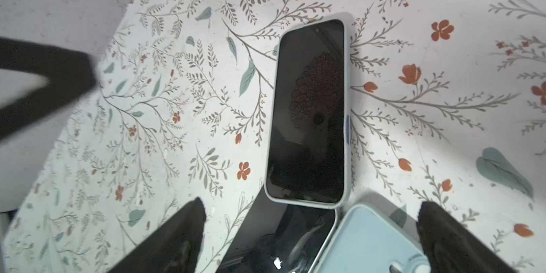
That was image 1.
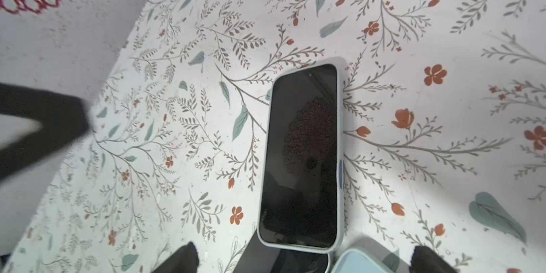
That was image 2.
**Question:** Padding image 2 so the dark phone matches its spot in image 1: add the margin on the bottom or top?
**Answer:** Bottom.

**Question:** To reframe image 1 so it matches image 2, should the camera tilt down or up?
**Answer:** Up.

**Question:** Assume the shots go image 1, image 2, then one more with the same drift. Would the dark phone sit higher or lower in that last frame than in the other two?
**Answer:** Lower.

